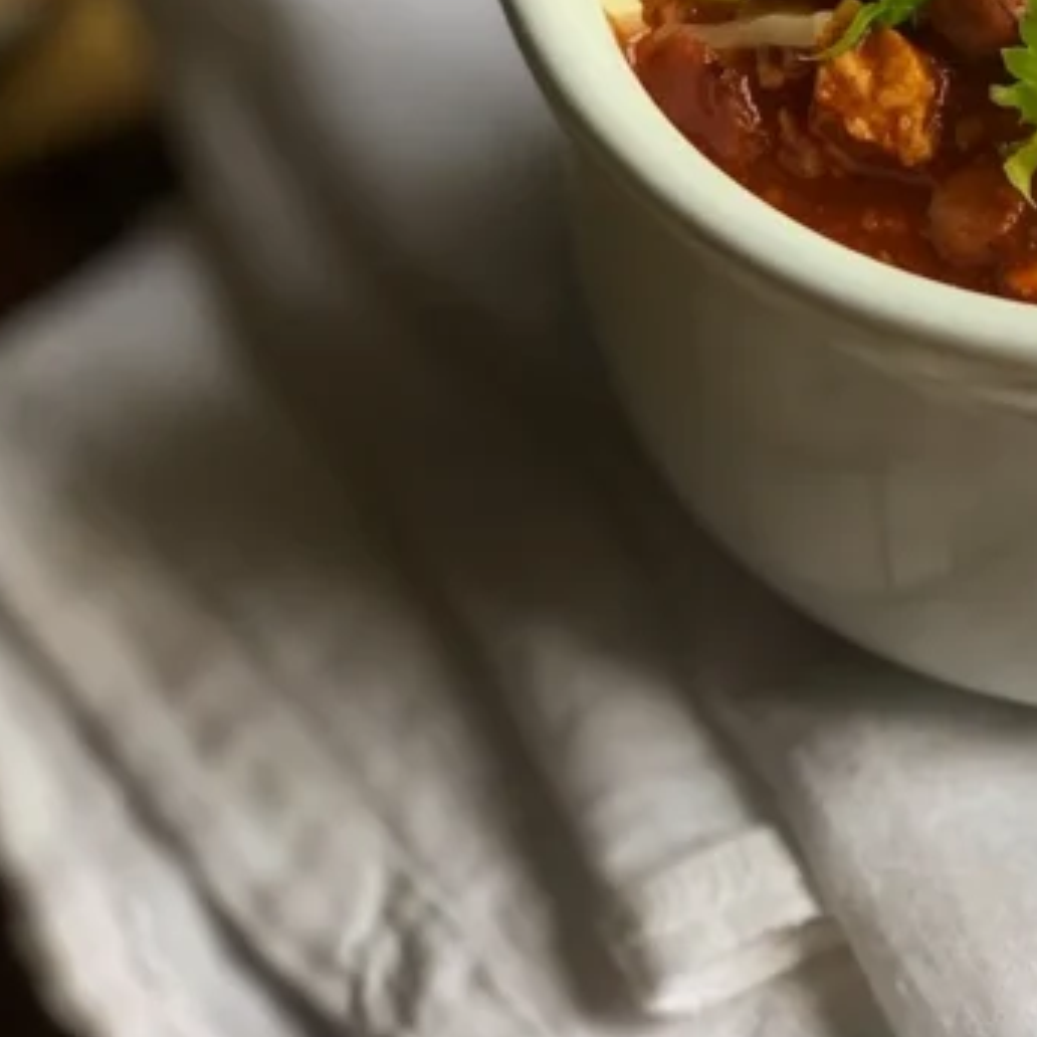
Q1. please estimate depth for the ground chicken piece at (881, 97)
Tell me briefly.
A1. I'd say 33 cm.

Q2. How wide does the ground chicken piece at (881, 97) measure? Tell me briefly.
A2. That'd be about 1 cm.

